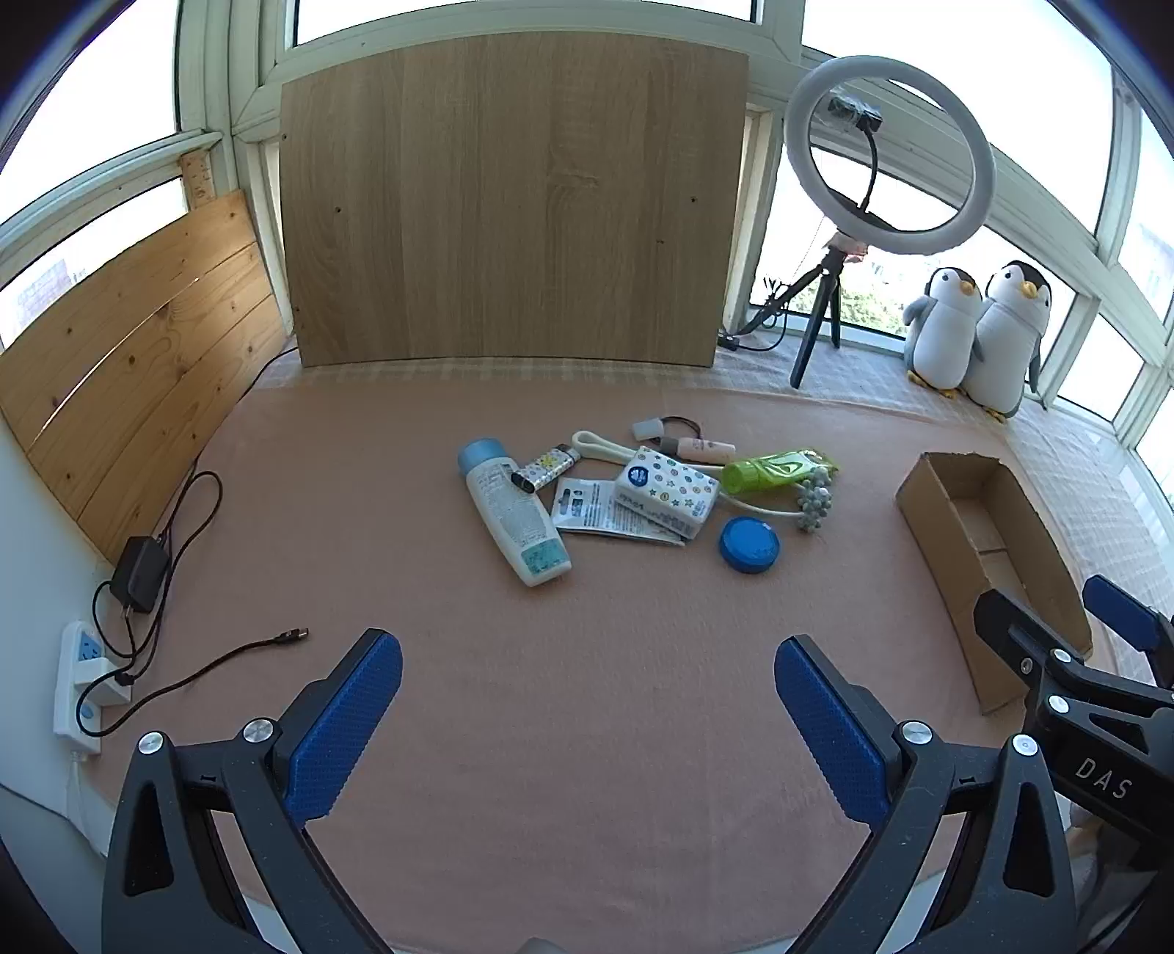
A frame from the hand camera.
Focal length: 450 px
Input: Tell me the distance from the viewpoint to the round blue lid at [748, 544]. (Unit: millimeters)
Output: That's 342 millimeters.
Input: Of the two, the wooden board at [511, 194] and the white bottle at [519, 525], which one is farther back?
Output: That's the wooden board.
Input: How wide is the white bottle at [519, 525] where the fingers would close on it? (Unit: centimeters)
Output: roughly 4.5 centimeters
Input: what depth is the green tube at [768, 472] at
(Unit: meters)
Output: That's 0.371 meters.
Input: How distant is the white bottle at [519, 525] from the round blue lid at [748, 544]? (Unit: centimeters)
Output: Estimated: 17.8 centimeters.
